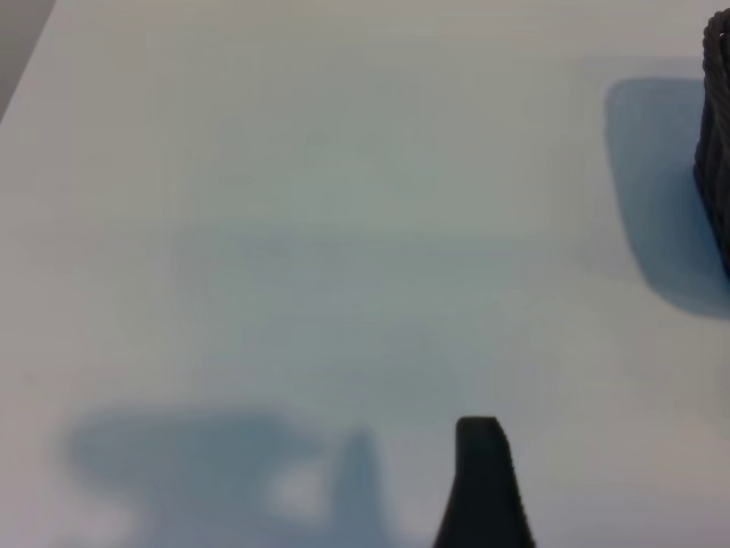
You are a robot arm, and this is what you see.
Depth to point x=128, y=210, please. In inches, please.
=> approximately 14.2 in
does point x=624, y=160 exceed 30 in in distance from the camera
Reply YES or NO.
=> NO
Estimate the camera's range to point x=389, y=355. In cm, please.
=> approximately 31.6 cm
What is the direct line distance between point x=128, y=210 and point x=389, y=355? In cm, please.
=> approximately 18.3 cm
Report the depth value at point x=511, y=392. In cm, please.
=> approximately 30.7 cm
